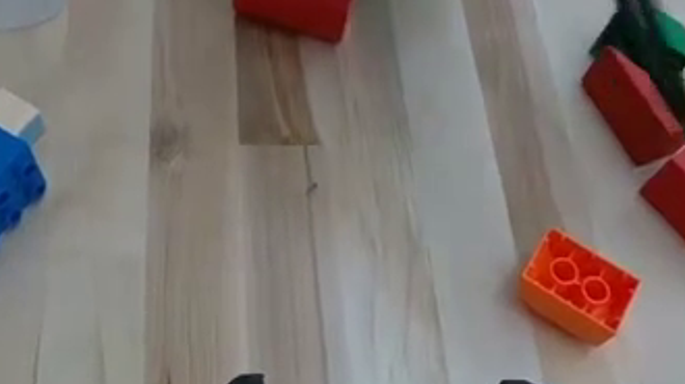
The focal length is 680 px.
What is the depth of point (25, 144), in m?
0.288
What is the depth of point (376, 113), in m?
0.355
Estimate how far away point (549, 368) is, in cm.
30.8
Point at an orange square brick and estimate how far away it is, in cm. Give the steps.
Position in the image: (578, 289)
Opposite edges: (529, 260), (623, 317)
Apparent size = √((623 - 529)² + (317 - 260)²) = 110 px
Physical size ≈ 4.8 cm
Distance from the camera = focal length × physical size / apparent size = 680 × 4.8 / 110 = 29.7 cm
